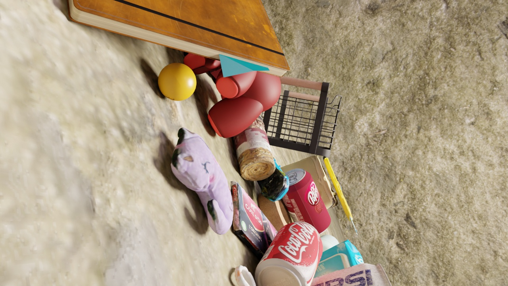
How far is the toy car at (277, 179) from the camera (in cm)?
59.9
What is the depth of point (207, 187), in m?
0.335
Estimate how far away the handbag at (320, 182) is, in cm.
72.9
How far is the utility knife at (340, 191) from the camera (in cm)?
72.5
